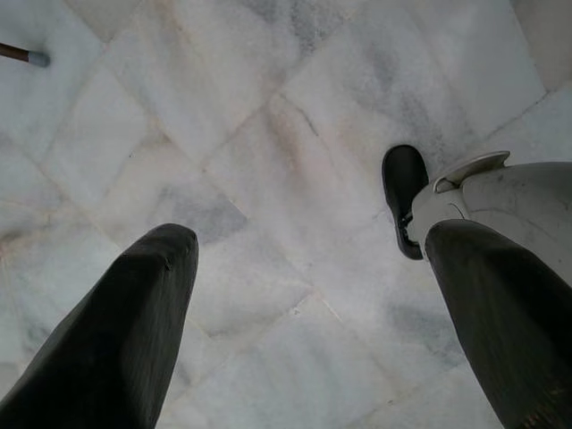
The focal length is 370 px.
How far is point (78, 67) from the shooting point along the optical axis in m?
0.653

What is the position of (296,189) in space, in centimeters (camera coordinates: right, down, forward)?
(1.1, -4.4, 64.3)

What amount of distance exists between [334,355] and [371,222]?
27.5 centimetres

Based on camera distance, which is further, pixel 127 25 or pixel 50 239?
pixel 50 239

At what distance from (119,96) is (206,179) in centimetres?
21.8

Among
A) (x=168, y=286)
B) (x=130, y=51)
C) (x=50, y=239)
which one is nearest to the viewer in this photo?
(x=168, y=286)

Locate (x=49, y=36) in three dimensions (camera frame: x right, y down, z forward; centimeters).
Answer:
(-43.4, -32.3, 64.7)

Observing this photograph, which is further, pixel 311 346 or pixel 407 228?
pixel 311 346

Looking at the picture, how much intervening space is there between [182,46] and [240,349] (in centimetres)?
58.1

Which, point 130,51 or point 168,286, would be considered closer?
point 168,286

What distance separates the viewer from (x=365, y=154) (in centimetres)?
60.9

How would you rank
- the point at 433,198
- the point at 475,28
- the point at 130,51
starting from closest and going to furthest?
the point at 433,198, the point at 475,28, the point at 130,51

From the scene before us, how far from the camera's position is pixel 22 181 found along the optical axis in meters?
0.735

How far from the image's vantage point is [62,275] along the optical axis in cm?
77.5

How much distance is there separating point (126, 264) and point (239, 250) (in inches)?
24.55

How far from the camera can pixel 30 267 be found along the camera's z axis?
785 millimetres

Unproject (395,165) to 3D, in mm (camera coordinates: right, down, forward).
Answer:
(171, -79, 586)

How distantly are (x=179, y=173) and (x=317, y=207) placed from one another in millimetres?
265

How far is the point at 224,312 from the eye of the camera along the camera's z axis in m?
0.723

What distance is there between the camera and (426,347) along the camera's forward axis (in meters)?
0.668

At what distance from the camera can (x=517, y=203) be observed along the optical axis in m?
0.199

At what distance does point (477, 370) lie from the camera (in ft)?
0.266

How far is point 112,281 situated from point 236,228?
618mm
